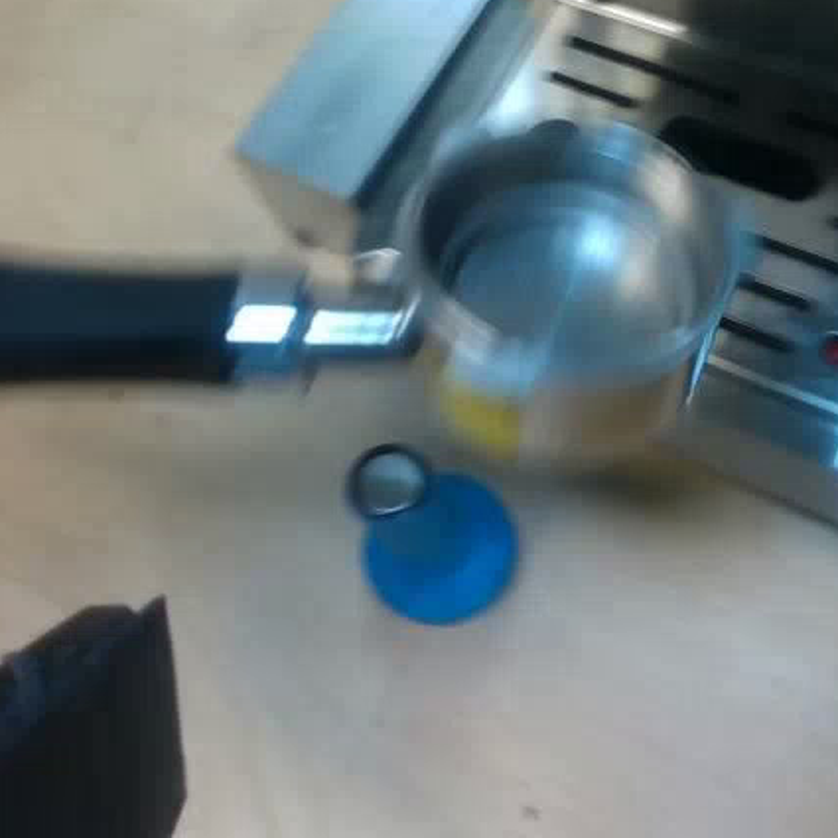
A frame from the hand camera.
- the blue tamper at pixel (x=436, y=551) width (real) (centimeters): 4.8
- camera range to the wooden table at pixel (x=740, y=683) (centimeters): 37.2
